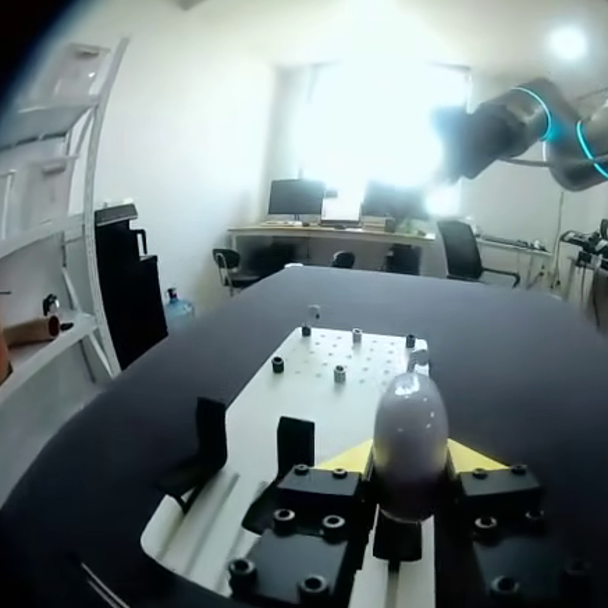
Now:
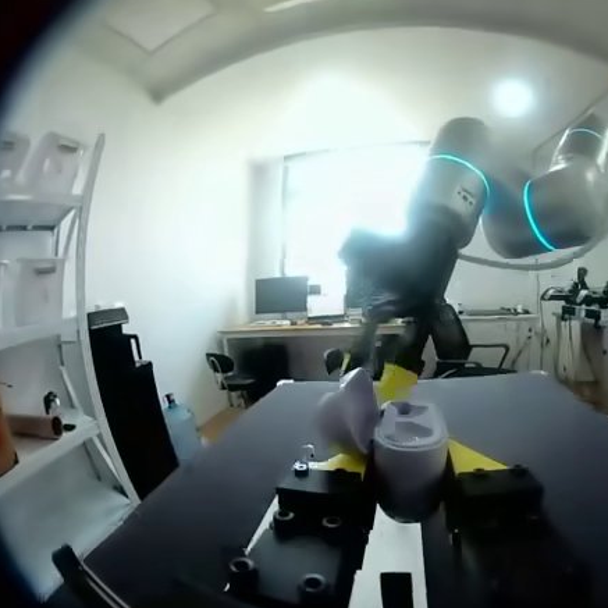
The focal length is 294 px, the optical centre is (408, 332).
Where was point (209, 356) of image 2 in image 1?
[216, 252]
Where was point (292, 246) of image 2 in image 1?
[312, 152]
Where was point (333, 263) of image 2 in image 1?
[352, 173]
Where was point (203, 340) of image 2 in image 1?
[212, 235]
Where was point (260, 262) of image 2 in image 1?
[278, 163]
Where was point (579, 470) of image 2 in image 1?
[593, 383]
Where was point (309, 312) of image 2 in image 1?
[323, 215]
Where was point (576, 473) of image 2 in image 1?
[590, 384]
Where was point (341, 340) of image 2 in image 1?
[353, 244]
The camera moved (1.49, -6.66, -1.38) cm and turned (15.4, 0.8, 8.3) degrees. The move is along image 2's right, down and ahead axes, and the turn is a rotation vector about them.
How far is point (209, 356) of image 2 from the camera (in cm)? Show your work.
Same point in image 1: (216, 252)
Lens distortion: too large to triangulate
Estimated depth ≈ 162.2 cm
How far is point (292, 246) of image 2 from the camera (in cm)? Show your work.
Same point in image 1: (312, 152)
Lens distortion: too large to triangulate
Estimated depth ≈ 261.0 cm
